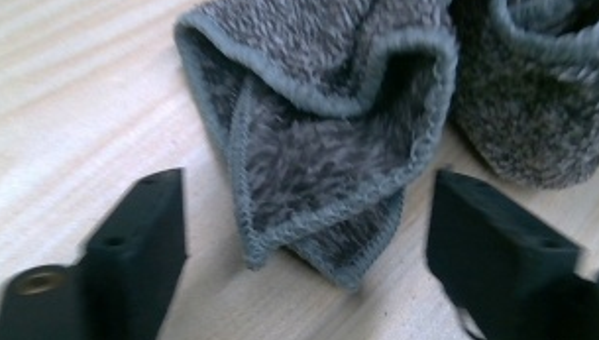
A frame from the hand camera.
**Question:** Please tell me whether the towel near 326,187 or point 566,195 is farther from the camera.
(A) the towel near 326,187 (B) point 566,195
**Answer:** B

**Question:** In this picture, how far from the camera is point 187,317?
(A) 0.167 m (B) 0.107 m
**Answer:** B

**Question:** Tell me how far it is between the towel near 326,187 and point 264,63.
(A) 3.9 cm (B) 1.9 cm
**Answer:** A

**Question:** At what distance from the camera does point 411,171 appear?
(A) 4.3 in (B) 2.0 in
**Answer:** A

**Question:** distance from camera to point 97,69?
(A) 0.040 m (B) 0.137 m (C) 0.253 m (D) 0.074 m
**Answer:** B

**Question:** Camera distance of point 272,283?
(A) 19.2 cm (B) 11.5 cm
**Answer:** B

